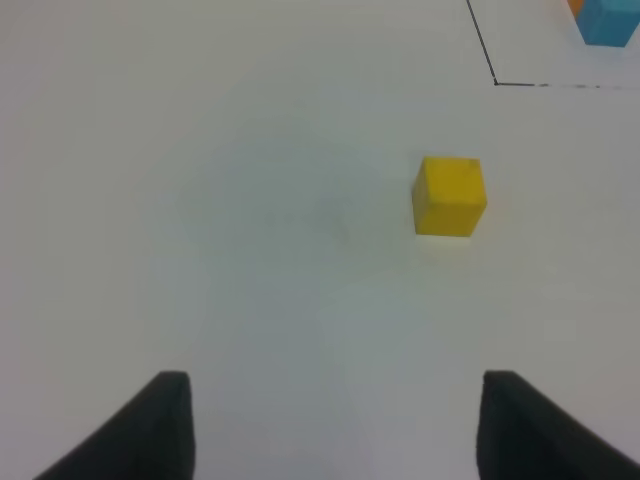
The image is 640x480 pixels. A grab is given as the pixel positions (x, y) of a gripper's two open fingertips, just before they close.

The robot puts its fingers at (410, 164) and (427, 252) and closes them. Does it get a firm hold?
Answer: Yes

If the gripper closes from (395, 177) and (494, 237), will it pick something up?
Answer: Yes

